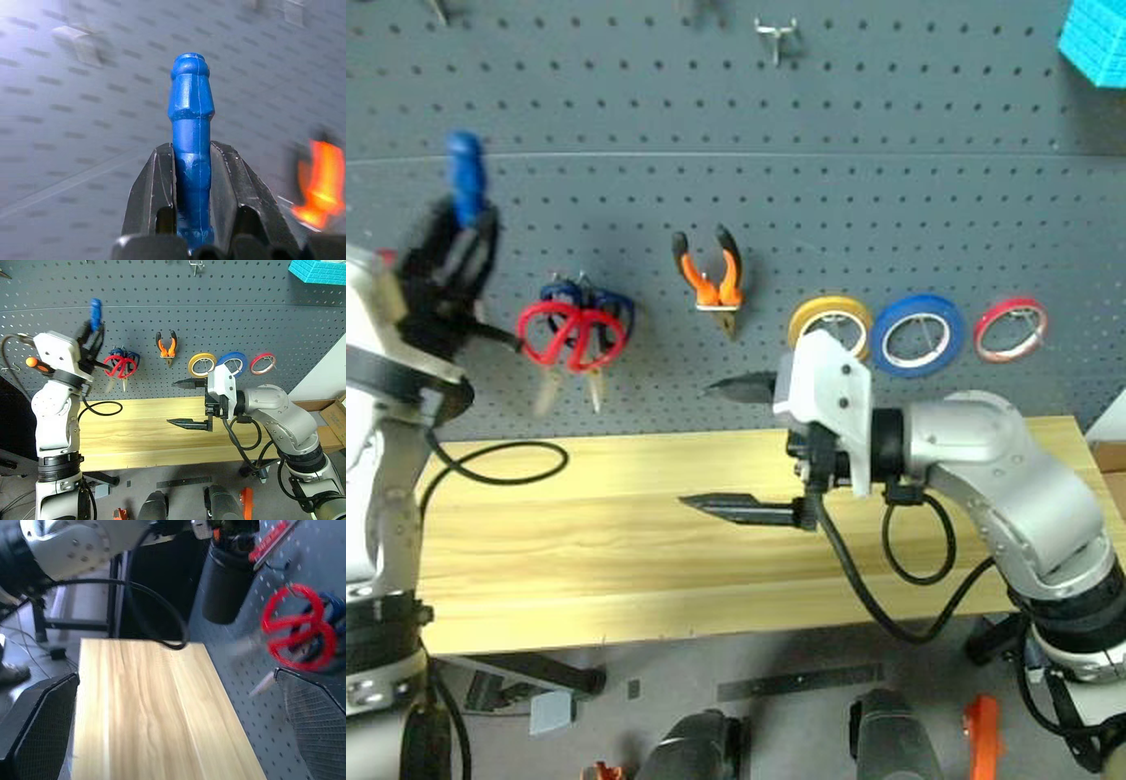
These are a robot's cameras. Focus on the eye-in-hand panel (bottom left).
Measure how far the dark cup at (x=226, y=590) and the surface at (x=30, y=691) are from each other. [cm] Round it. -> 35 cm
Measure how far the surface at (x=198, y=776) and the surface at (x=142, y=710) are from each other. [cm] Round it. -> 14 cm
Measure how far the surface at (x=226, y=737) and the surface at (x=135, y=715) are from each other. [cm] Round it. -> 15 cm
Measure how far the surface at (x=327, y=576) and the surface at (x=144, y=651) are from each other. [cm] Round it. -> 37 cm
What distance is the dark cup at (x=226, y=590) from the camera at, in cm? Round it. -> 40 cm
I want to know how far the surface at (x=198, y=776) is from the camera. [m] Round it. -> 0.40 m
